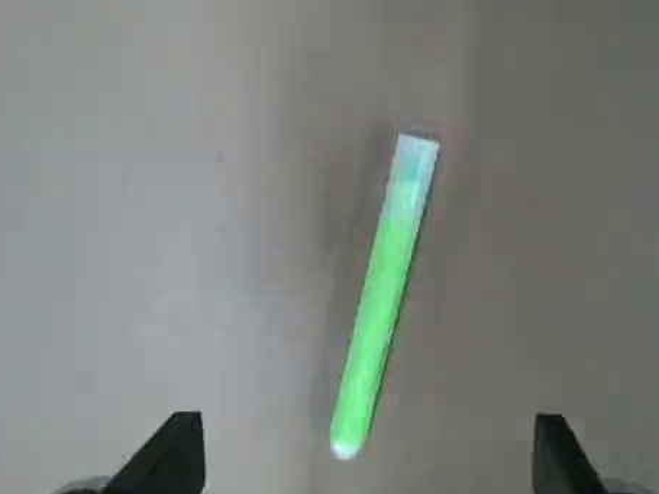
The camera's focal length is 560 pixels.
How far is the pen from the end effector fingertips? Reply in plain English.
Around 0.07 meters to the pen.
